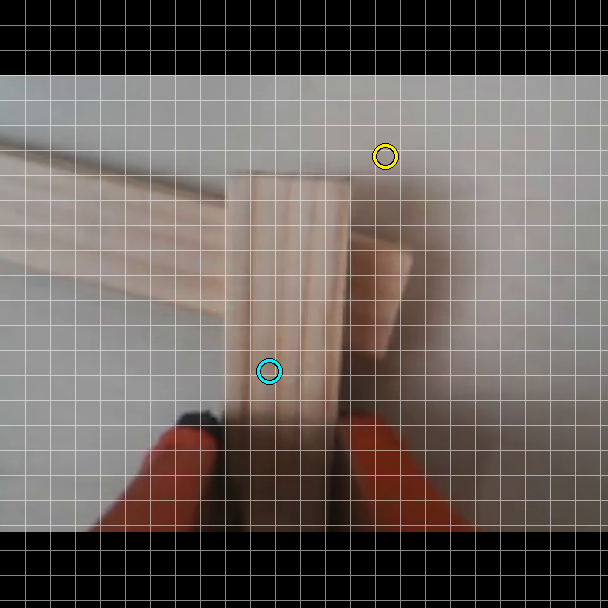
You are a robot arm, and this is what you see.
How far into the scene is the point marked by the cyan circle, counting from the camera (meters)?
0.110 meters.

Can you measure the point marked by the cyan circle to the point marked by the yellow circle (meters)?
0.042 meters.

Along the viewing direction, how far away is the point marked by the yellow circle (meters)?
0.127 meters.

